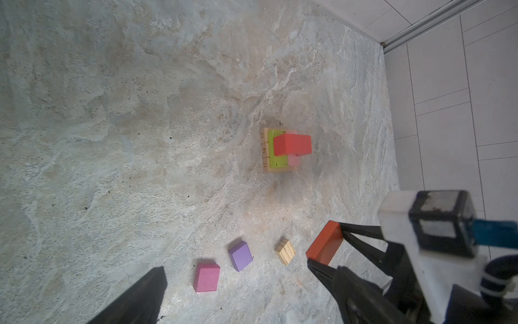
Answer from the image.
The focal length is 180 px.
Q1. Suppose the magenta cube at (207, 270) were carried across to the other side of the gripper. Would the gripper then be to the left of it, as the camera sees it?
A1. yes

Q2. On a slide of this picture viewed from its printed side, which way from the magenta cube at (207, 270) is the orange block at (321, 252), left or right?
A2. right

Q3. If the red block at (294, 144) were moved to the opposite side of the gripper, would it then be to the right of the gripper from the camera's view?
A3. no

